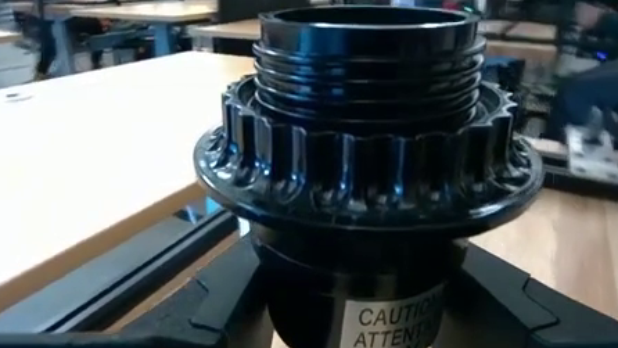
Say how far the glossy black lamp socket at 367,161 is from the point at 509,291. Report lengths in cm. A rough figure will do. Approximately 3 cm
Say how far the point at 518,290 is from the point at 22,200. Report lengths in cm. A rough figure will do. Approximately 58 cm
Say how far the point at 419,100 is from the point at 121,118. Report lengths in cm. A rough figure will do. Approximately 84 cm
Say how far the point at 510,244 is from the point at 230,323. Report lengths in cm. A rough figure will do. Approximately 41 cm
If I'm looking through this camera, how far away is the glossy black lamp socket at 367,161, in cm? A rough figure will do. Approximately 6 cm
